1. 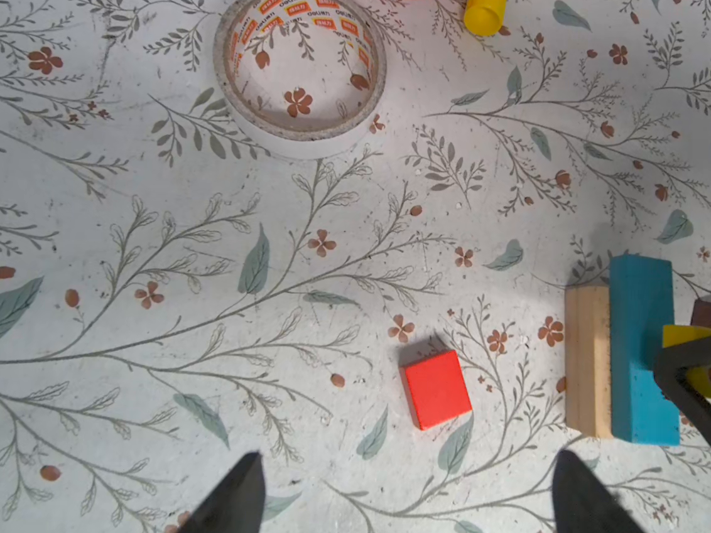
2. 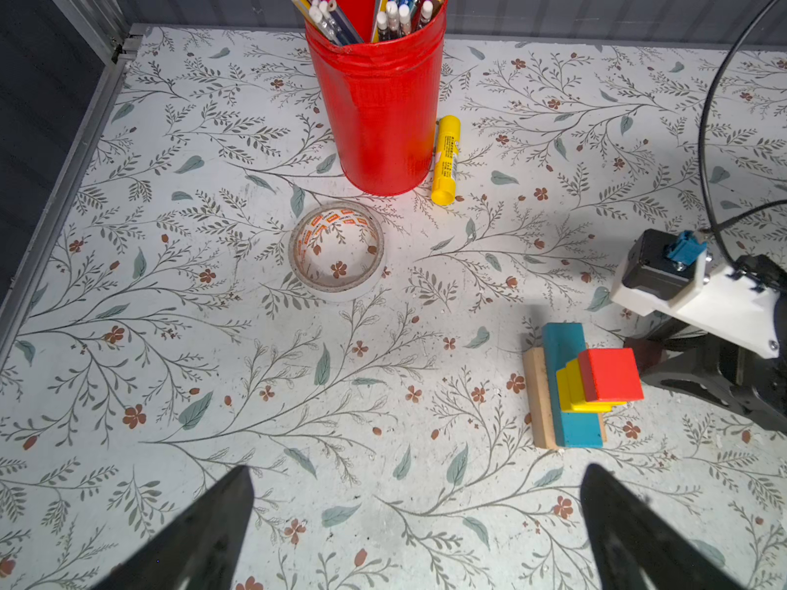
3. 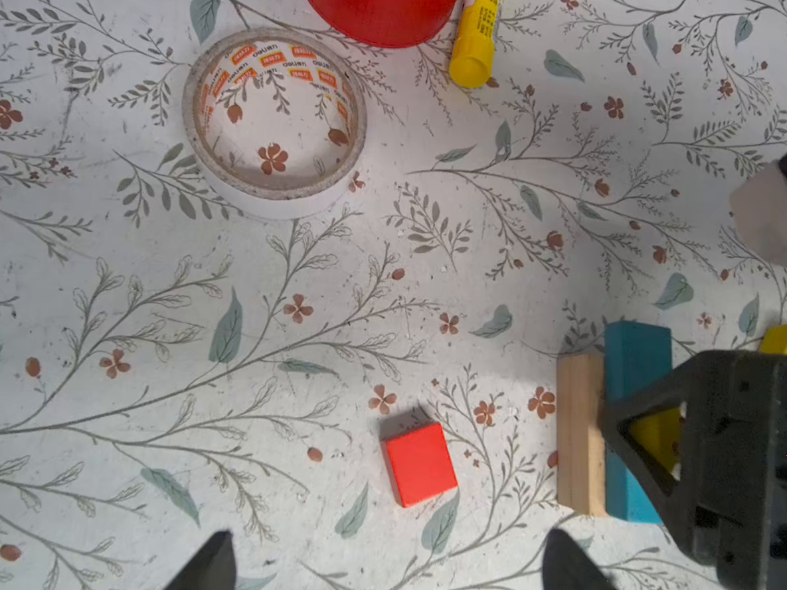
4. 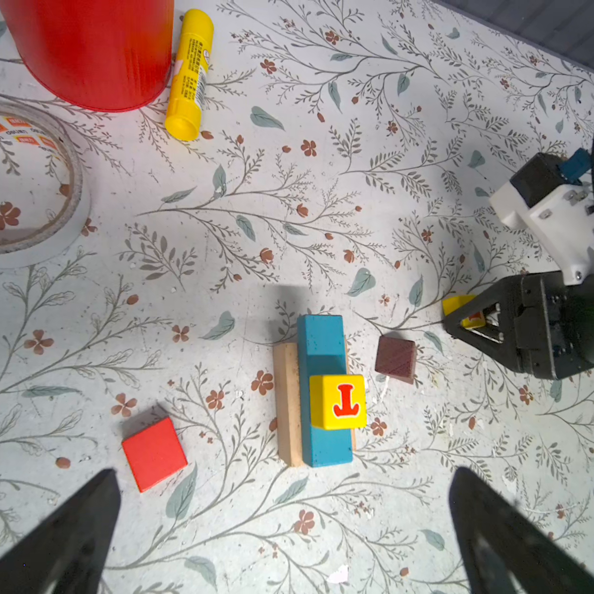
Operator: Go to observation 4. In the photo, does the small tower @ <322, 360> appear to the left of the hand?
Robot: no
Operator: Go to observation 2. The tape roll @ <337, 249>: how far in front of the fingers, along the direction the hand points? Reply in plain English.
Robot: Approximately 26.4 cm.
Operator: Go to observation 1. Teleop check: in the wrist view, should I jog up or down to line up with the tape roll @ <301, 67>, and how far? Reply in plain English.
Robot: I'd say 5.8 cm up.
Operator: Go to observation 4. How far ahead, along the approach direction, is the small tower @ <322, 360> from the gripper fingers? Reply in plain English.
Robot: 11.8 cm.
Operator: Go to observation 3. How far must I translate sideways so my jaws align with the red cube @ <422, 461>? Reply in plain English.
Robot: Should be 1.9 cm to the right.
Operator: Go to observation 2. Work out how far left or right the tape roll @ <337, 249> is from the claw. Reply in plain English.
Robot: About 7.6 cm to the left, I think.
